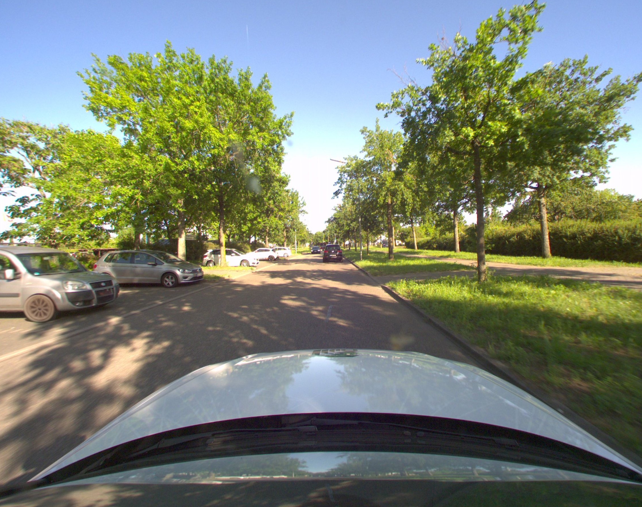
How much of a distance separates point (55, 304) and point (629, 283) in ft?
47.4

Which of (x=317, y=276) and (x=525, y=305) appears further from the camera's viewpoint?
(x=317, y=276)

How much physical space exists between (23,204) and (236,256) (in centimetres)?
1161

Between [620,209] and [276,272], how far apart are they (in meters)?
36.0

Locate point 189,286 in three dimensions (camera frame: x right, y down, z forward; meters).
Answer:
(-5.51, 1.35, 11.95)

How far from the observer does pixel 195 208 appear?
23.4 m

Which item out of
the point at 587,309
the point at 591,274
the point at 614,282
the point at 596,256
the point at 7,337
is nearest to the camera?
the point at 587,309

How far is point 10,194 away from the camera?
13.0 meters

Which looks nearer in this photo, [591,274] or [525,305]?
[525,305]

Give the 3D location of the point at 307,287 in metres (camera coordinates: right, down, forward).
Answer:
(-0.47, 1.20, 10.08)

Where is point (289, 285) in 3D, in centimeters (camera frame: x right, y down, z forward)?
(-121, 120, 1078)

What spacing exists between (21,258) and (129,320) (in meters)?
3.14

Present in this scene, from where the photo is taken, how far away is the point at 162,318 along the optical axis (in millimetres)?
6598

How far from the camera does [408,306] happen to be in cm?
674

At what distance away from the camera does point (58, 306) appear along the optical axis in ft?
22.2

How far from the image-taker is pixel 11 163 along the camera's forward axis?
11342 mm

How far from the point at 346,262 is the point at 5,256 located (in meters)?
19.8

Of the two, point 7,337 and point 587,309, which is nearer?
point 587,309

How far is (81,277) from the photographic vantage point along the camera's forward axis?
7189 mm

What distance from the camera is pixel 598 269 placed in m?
10.2

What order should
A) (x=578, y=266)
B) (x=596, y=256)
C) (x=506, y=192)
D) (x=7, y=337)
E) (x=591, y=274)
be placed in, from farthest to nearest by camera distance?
(x=506, y=192), (x=596, y=256), (x=578, y=266), (x=591, y=274), (x=7, y=337)

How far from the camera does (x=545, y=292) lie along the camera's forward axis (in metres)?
6.65

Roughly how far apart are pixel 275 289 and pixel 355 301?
3542 millimetres
